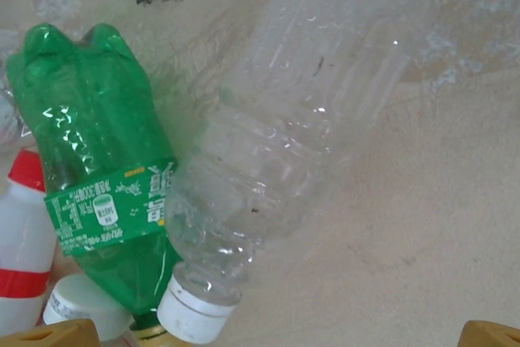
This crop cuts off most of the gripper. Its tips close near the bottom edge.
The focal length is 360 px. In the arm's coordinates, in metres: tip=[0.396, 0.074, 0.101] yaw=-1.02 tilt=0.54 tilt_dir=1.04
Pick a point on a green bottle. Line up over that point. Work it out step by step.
Green bottle: pixel (82, 92)
Going straight down, the gripper lands at: (326, 276)
Gap right in the picture ≈ -0.102 m
Gap up in the picture ≈ 0.085 m
Picture right, in the arm's axes = (cos(yaw), sin(yaw)) = (cos(-1.02), sin(-1.02)) = (0.523, -0.852)
Picture up, in the arm's axes = (-sin(yaw), cos(yaw)) = (0.852, 0.523)
Move = gap right * picture right + gap up * picture up = -0.102 * (0.523, -0.852) + 0.085 * (0.852, 0.523) = (0.019, 0.131) m
Target = tip + move = (0.396, 0.074) + (0.019, 0.131) = (0.415, 0.205) m
Distance to move = sqrt(0.019^2 + 0.131^2) = 0.132 m
Lined up already (within 0.02 m)? 0.132 >= 0.02, so no
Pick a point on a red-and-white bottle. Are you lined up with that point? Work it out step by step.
Red-and-white bottle: pixel (19, 234)
Going straight down, the gripper lands at: (326, 276)
Gap right in the picture ≈ -0.157 m
Gap up in the picture ≈ 0.019 m
Picture right, in the arm's axes = (cos(yaw), sin(yaw)) = (cos(-1.02), sin(-1.02)) = (0.523, -0.852)
Picture up, in the arm's axes = (-sin(yaw), cos(yaw)) = (0.852, 0.523)
Move = gap right * picture right + gap up * picture up = -0.157 * (0.523, -0.852) + 0.019 * (0.852, 0.523) = (-0.066, 0.144) m
Target = tip + move = (0.396, 0.074) + (-0.066, 0.144) = (0.330, 0.218) m
Distance to move = sqrt((-0.066)^2 + 0.144^2) = 0.158 m
Lined up (within 0.02 m)? 0.158 >= 0.02, so no
